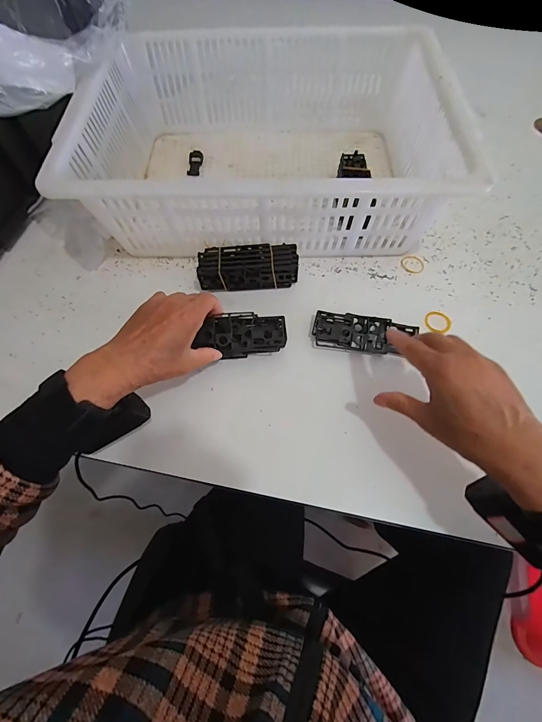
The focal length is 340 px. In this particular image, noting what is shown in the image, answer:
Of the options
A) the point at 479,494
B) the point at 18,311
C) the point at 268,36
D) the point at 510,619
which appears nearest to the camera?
the point at 479,494

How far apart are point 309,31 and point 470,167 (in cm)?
36.6

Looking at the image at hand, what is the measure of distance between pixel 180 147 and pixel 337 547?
0.981 metres

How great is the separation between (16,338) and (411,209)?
52.2 centimetres

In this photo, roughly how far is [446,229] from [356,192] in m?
0.214

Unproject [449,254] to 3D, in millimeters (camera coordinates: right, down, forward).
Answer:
(257, -153, 483)

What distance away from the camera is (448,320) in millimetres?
432

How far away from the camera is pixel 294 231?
43.1 cm

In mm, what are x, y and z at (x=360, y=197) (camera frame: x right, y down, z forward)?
(101, -184, 379)

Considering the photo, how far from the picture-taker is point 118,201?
0.379 metres

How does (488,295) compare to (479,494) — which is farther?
(488,295)

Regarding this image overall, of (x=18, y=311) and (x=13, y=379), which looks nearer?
(x=13, y=379)

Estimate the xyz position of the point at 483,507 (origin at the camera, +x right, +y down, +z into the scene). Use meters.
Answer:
(0.173, 0.119, 0.273)

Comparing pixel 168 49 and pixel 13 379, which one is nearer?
pixel 13 379

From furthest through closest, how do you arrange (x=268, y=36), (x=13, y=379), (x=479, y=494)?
(x=268, y=36), (x=13, y=379), (x=479, y=494)

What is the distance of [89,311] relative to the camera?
45.2 cm

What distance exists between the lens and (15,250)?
51.1 cm

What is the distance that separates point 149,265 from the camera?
1.608 ft

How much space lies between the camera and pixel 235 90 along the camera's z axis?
22.82 inches

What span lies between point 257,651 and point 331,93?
2.474 feet

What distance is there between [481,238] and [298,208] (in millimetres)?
297

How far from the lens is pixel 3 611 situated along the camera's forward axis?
890mm

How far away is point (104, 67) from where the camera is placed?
47.7 cm
